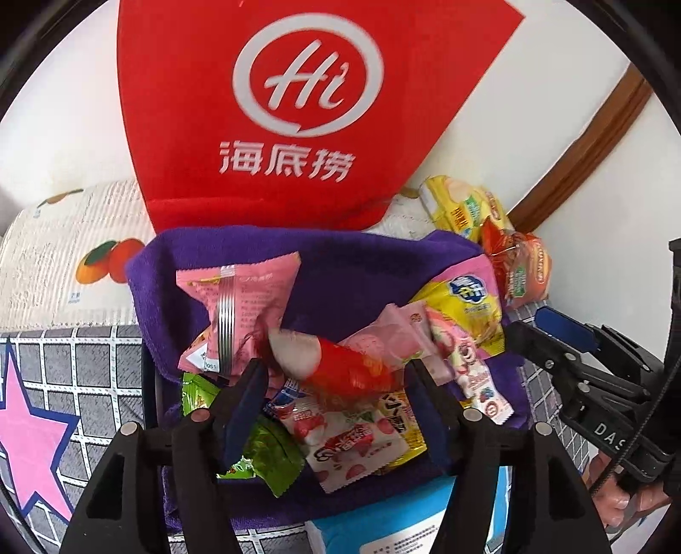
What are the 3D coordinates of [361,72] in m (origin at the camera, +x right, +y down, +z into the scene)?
(0.014, -0.126, 0.107)

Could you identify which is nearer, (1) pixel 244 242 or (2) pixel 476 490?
(2) pixel 476 490

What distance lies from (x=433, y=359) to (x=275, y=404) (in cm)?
12.2

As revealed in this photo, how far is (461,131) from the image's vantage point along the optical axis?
11.38 inches

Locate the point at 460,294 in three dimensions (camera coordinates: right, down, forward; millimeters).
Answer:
(112, -1, 216)

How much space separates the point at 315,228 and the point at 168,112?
0.16 meters

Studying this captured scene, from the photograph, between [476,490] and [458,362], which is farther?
[458,362]

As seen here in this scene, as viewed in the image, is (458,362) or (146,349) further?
(458,362)

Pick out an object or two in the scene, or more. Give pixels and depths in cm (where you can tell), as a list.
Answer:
- purple towel [349, 264]: 23.2 cm
- pink packet [238, 307]: 13.7 cm
- fruit-print cloth [64, 256]
- small red packet [341, 367]
- red paper bag [298, 107]: 12.4 cm
- blue-white pack [409, 524]

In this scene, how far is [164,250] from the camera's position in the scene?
0.16 meters

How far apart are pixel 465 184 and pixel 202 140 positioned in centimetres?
33.3

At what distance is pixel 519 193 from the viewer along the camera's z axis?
1.489 feet

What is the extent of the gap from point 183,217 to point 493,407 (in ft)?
0.96

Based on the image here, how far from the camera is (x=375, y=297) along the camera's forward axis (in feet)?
0.78

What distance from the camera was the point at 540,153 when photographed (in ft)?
1.10

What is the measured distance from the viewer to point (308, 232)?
0.21 m

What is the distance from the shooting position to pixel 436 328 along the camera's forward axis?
201 mm

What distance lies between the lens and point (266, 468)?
10.3 cm
